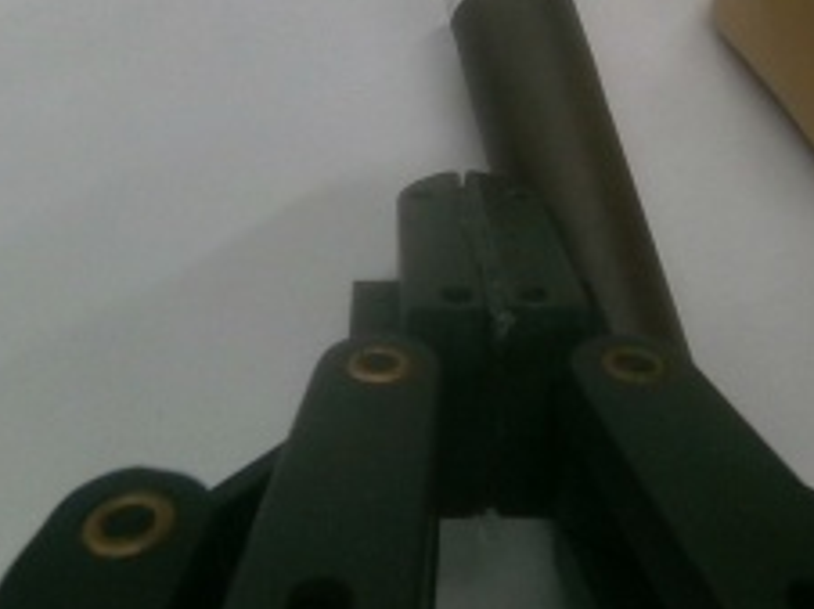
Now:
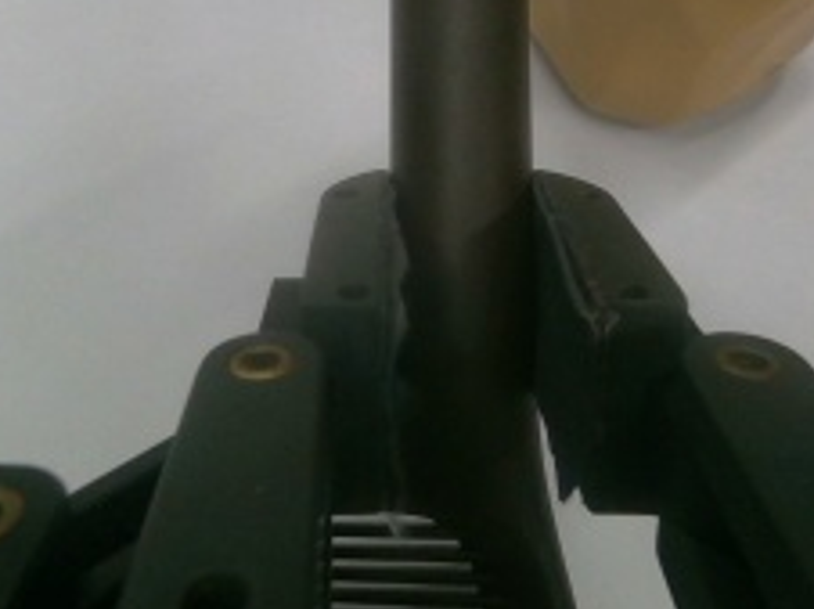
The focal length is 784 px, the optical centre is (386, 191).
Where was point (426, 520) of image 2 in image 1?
moved
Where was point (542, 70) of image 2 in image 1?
[779, 136]
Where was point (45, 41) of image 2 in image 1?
out of view
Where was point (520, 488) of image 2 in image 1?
on the gripper
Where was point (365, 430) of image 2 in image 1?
on the gripper
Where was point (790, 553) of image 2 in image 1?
on the gripper
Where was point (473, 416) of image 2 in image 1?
moved
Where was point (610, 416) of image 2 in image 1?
on the gripper
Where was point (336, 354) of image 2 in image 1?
on the gripper
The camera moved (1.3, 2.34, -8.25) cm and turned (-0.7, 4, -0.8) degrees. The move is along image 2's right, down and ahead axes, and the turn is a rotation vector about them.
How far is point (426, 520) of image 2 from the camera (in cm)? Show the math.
Match in image 1: it moved, so can't triangulate
Estimated depth ≈ 8.2 cm
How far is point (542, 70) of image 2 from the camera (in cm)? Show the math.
Match in image 1: (779, 136)
Lens distortion: small
Without the rotation = (779, 136) rotated by (0.7, -4, 0.8) degrees = (714, 133)
Disparity in x = 714 - 542 = 172 px
Pixels from centre = 714 - 386 = 328 px
Depth = (focal length × move right - pixels from centre × move ahead) / disparity = (784 × 1.3 - 328 × (-8.25)) / 172 = (1019.2 - (-2706)) / 172 = 3725.2 / 172 = 21.7 cm
